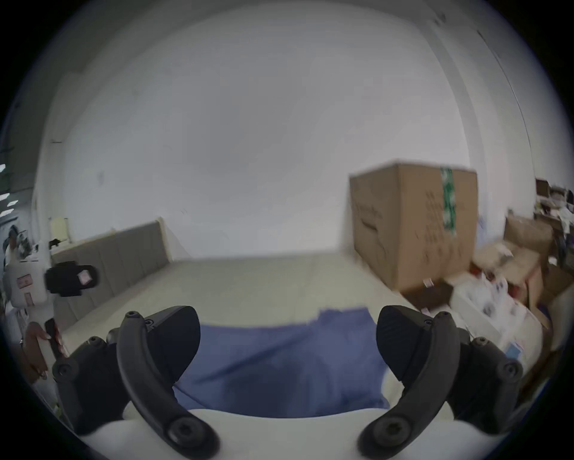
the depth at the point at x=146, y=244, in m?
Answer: 0.989 m
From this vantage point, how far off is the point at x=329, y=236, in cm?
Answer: 116.2 cm
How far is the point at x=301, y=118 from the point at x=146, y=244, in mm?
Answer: 1449 mm
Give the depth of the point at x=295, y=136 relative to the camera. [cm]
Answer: 103.6 cm
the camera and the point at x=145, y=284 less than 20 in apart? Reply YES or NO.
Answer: NO
